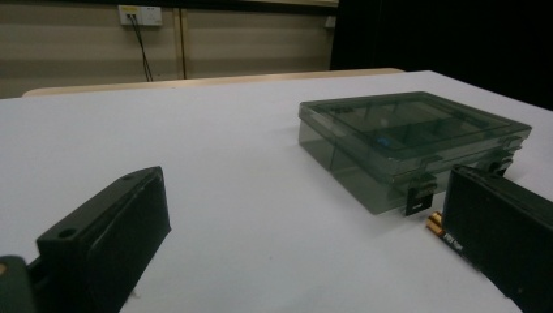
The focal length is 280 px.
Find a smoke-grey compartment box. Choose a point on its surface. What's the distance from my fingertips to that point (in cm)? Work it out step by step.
Where the fingertips would meet: pixel (300, 175), depth ~ 11.4 cm
Smoke-grey compartment box: pixel (381, 158), depth ~ 21.2 cm
Ahead = object depth - fingertip depth = 21.2 - 11.4 = 9.8 cm
Right of the fingertips ~ 6.9 cm
Down from the fingertips ~ -0.6 cm
Total distance = sqrt(ahead**2 + right**2 + down**2) = sqrt(9.8**2 + 6.9**2 + (-0.6)**2) = 12.0 cm
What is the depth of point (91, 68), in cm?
126.5
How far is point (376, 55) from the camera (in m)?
1.372
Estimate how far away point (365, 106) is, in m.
0.334
